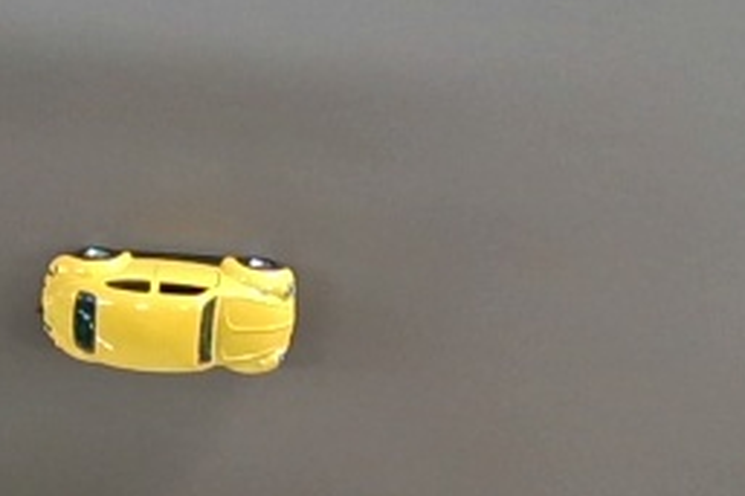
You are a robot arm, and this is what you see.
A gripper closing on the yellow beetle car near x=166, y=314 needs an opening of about five centimetres.
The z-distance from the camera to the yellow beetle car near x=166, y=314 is forty-five centimetres.
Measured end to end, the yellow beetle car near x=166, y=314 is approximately ten centimetres.
